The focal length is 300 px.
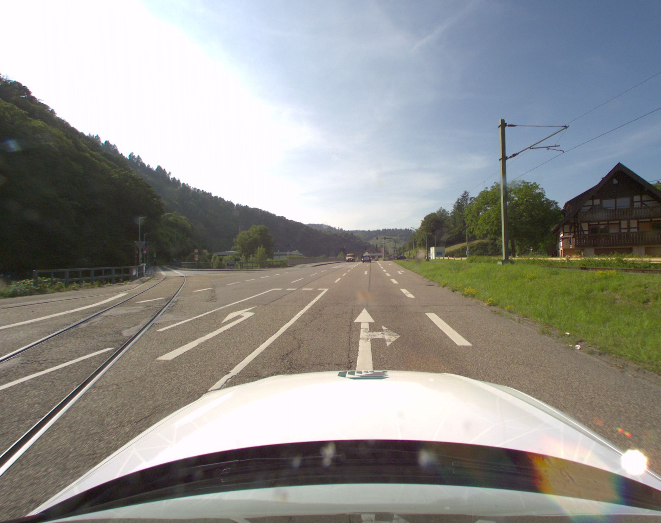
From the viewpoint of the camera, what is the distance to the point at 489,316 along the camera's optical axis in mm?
7010

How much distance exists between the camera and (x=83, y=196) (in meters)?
79.5

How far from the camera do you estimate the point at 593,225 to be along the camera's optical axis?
33.0 meters

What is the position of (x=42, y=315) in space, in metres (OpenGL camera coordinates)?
(-6.79, -1.27, -7.98)

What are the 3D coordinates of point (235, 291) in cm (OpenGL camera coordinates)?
(-382, -119, -1297)

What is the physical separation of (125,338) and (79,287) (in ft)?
44.0

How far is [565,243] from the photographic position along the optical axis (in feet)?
101

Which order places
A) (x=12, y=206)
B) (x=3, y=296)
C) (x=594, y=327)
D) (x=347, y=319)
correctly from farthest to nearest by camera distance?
(x=12, y=206), (x=3, y=296), (x=347, y=319), (x=594, y=327)

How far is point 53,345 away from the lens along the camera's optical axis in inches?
207

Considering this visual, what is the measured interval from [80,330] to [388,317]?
6.26 metres

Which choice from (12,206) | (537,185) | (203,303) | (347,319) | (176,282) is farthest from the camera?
(12,206)

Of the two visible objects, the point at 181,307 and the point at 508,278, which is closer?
the point at 181,307

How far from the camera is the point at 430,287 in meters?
13.6

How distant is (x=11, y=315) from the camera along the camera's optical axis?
8.17 metres

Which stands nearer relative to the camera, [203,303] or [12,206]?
[203,303]

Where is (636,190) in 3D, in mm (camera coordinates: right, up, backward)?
(30340, 6918, -27130)

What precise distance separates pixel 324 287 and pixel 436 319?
25.2ft

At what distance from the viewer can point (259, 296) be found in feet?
37.0

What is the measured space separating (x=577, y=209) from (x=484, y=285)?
27201 millimetres

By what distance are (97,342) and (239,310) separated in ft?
10.6

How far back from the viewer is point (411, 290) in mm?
12417

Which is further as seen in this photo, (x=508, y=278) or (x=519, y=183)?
(x=519, y=183)

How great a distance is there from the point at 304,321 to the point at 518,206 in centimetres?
4482
